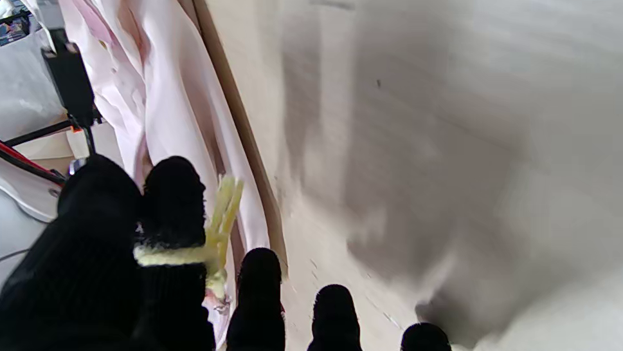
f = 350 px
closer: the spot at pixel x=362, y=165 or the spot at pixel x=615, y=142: the spot at pixel x=615, y=142
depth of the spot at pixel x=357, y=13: 11.4 centimeters
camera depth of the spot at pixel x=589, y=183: 8.5 centimeters
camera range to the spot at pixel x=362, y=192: 15.6 centimeters
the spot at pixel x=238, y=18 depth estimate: 17.5 centimeters
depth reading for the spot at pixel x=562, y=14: 7.5 centimeters
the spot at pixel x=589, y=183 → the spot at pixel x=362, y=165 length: 7.5 centimeters
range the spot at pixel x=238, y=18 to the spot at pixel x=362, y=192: 10.5 centimeters
